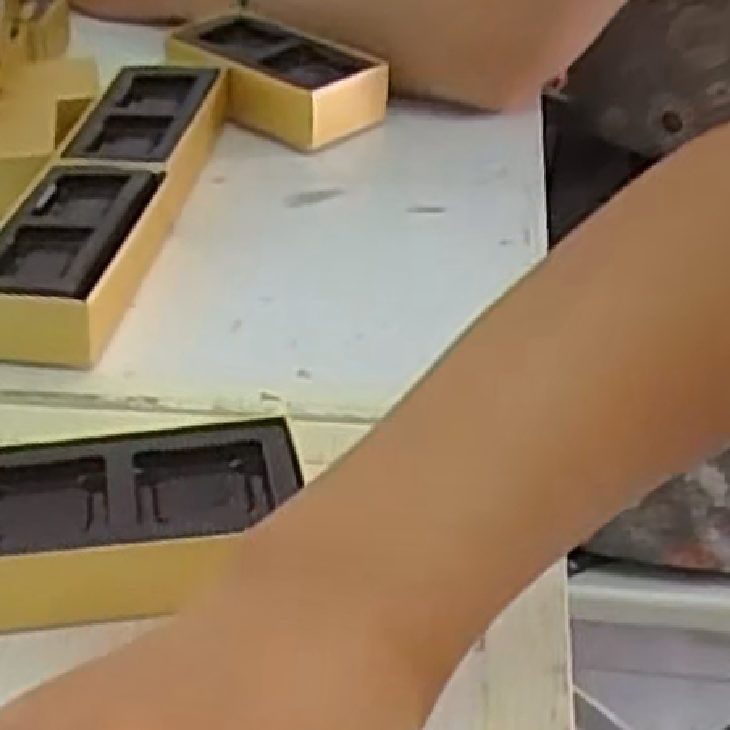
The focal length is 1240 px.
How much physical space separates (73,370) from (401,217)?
0.179 m

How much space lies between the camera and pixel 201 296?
515 mm

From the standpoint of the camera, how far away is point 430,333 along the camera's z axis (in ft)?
1.646

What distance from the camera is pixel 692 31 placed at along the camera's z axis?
2.397 feet

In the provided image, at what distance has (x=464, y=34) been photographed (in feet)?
2.420

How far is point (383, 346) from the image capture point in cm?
49.8

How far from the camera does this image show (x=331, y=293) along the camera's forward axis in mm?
525

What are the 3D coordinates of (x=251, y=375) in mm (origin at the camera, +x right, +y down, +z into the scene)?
(-44, 4, 475)

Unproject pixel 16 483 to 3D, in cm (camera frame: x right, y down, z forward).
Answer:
(-11.1, 3.7, 38.5)

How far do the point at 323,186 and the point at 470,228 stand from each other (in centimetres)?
7.5

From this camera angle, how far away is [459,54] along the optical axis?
75.1 centimetres

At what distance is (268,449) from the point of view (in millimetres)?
398

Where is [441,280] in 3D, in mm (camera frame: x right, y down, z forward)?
(31, -35, 537)

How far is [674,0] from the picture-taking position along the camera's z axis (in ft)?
2.361

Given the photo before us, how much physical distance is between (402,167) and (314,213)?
0.056 metres
